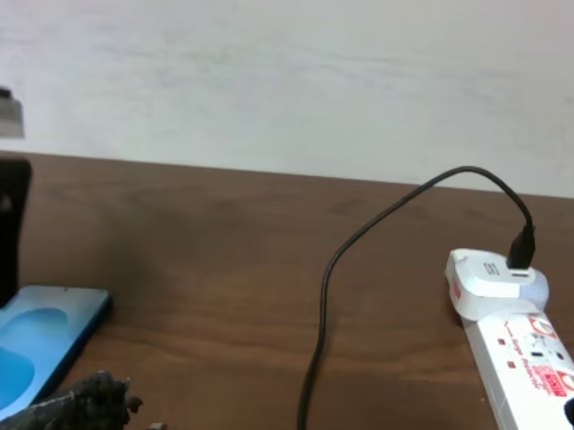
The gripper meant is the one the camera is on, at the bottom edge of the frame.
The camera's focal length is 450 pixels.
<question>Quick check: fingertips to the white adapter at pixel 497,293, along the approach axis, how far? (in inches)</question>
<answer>8.9 in forward.</answer>
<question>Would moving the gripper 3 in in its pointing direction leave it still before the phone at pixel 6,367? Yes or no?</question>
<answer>yes</answer>
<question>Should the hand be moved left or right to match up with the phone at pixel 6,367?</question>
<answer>left</answer>
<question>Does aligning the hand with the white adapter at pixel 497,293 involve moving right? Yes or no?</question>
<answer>yes</answer>
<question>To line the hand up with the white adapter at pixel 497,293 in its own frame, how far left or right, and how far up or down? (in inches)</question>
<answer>4.7 in right, then 4.0 in down.</answer>
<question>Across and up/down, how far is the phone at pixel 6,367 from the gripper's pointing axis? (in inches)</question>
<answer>8.4 in left, then 4.6 in down.</answer>
